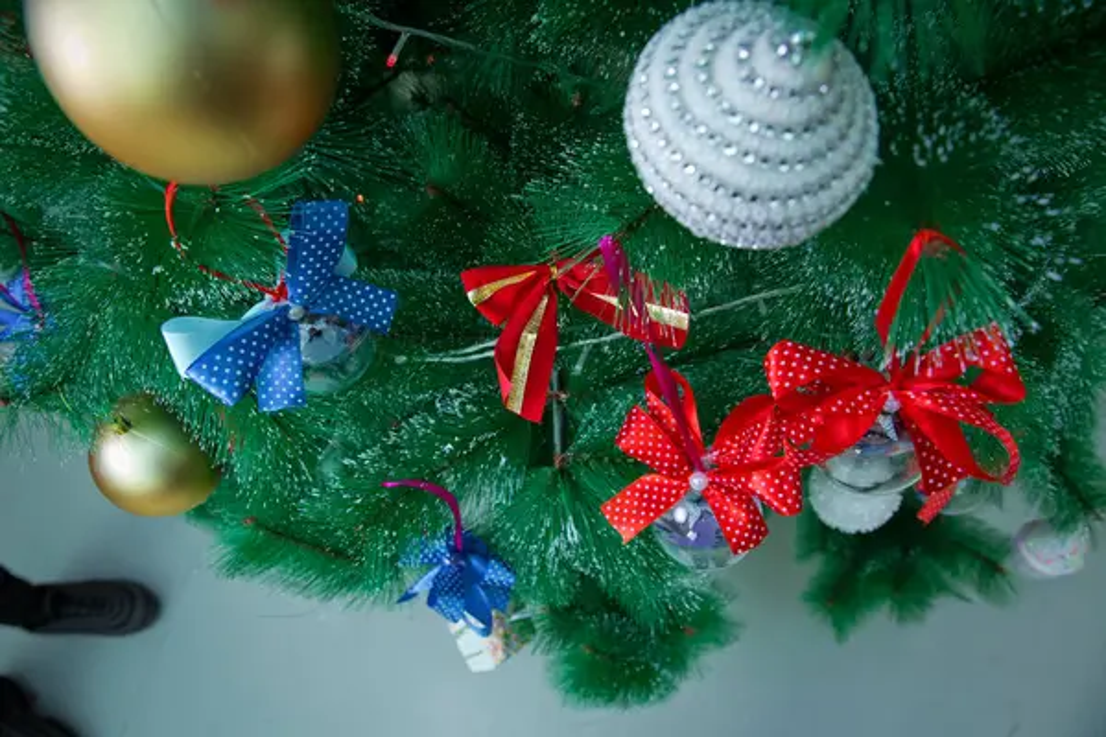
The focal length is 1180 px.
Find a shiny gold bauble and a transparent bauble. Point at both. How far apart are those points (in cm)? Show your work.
Shiny gold bauble: at (150, 461), depth ≈ 64.2 cm
Transparent bauble: at (865, 479), depth ≈ 64.8 cm
Gap across the image ≈ 39.0 cm
Depth gap = 64.8 − 64.2 = 0.6 cm
Total distance = √(gap across the image² + depth gap²) = √(39.0² + 0.6²) = 39.0 cm
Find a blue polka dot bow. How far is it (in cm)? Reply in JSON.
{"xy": [281, 317], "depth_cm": 54.8}
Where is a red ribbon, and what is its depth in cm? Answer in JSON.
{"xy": [909, 386], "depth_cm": 52.1}
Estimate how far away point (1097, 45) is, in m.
0.415
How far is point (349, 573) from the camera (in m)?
0.685
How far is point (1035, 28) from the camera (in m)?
0.423
